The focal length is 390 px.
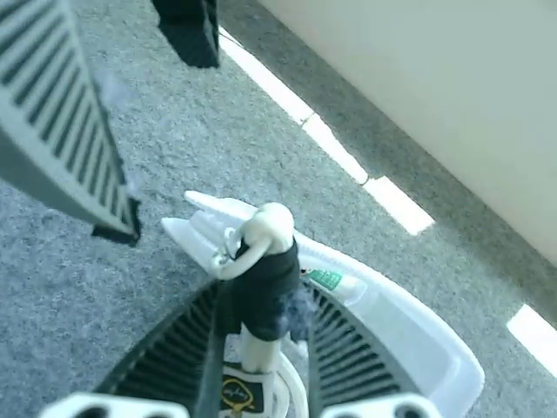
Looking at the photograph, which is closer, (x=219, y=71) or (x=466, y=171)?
(x=219, y=71)

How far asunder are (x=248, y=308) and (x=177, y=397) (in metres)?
0.027

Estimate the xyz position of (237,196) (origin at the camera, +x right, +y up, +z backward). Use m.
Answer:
(-0.046, 0.012, -0.348)

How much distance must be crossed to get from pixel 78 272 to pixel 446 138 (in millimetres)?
439

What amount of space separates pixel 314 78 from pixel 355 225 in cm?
21.4

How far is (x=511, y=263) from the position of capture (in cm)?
47.3

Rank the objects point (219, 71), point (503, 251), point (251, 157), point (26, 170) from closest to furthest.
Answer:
point (26, 170), point (251, 157), point (219, 71), point (503, 251)

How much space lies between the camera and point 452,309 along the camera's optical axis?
389 millimetres

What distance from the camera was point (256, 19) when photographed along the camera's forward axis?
0.511m

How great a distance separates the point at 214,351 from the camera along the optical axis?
9.2cm

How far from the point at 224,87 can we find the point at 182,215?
0.169 metres

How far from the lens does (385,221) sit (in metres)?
0.415

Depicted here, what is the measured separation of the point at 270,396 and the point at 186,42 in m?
0.103

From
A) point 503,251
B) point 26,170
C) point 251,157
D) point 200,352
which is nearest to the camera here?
point 26,170

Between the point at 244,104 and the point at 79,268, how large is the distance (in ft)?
0.765

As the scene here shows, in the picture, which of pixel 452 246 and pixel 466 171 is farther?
pixel 466 171

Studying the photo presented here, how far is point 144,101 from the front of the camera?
0.357m

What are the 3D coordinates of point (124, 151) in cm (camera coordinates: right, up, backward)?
(-13.4, 4.7, -32.1)

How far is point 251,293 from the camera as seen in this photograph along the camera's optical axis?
9.5 cm

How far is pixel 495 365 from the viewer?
1.229 feet

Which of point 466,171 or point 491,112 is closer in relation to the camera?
point 491,112

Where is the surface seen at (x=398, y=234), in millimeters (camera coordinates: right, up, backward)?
(115, -27, -412)

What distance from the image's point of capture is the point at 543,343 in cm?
42.2
